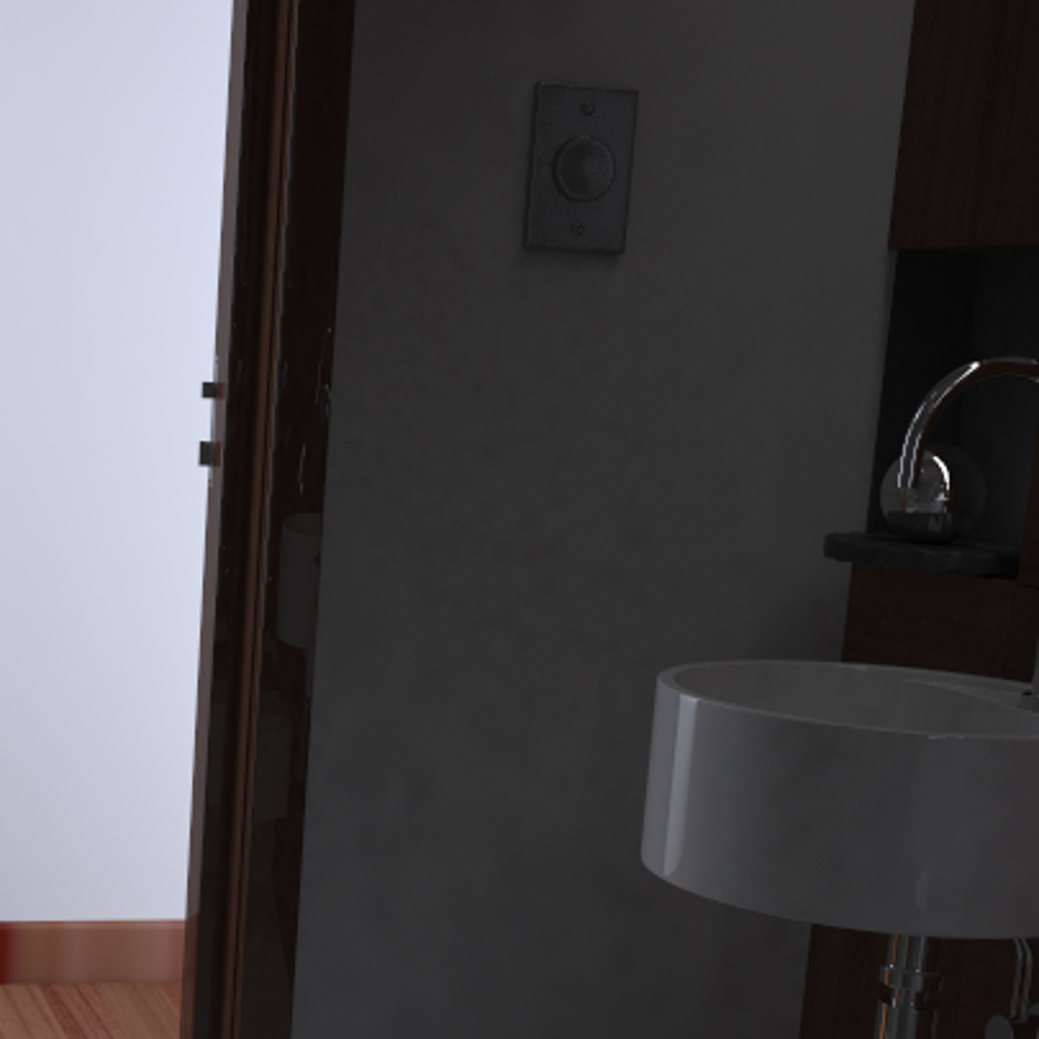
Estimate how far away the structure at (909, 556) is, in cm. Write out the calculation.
Opposite edges: (823, 543), (1018, 564)
True size: about 20.1 cm
Size in pixels = sqrt((1018 - 823)^2 + (564 - 543)^2) = 196 px
Focal length: about 2280 px
Depth = focal length * true size / size in pixels = 2280 * 20.1 / 196 = 233.8 cm
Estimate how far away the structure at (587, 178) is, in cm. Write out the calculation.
Opposite edges: (586, 87), (575, 251)
True size: about 16.8 cm
Size in pixels = sqrt((586 - 575)^2 + (251 - 87)^2) = 164 px
Depth = focal length * true size / size in pixels = 2280 * 16.8 / 164 = 233.6 cm
